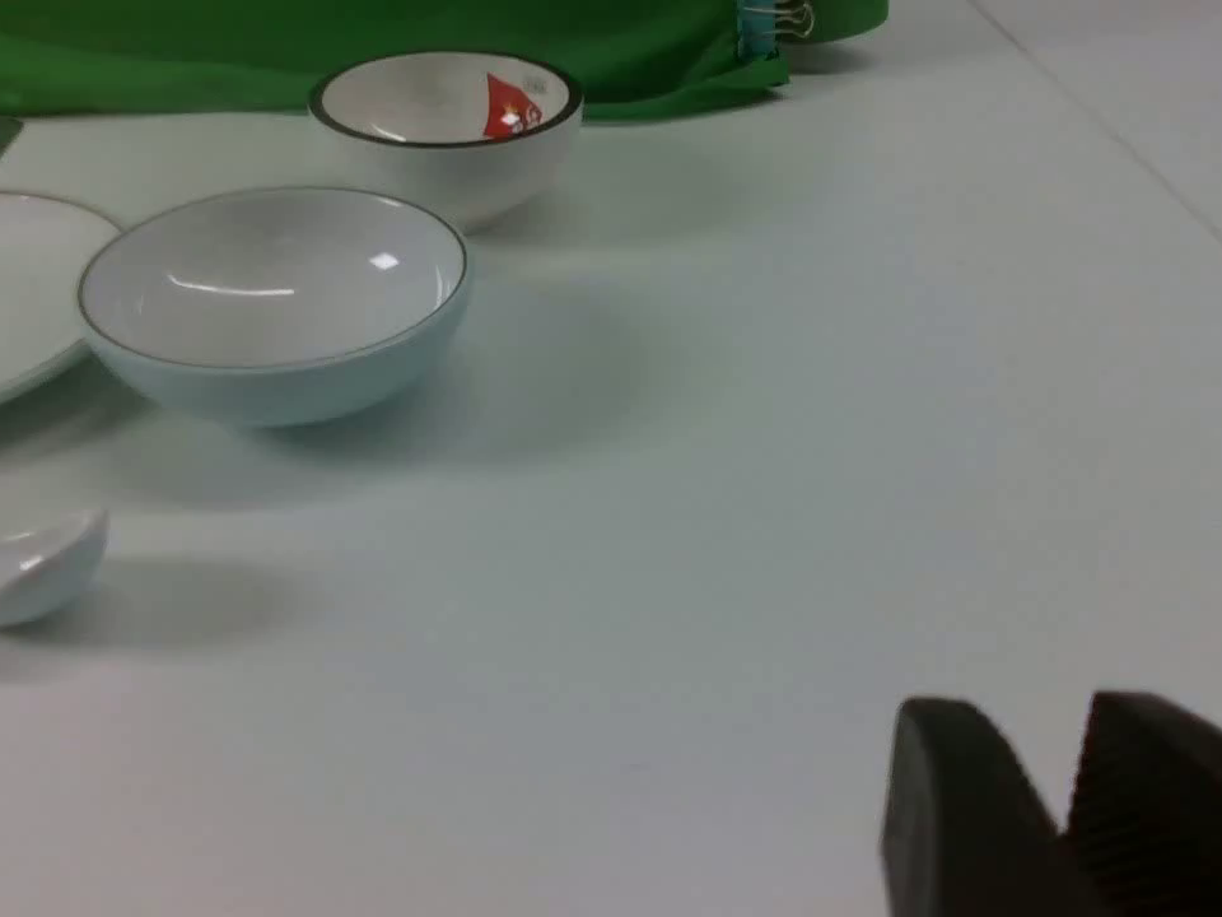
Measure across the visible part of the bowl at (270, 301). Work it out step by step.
Real size ≈ 12.3 cm
Opposite edges: (78, 307), (466, 307)
Size in the image = 466 − 78 = 388 px
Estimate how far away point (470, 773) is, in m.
0.284
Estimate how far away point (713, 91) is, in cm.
61.0
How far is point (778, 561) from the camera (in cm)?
34.4
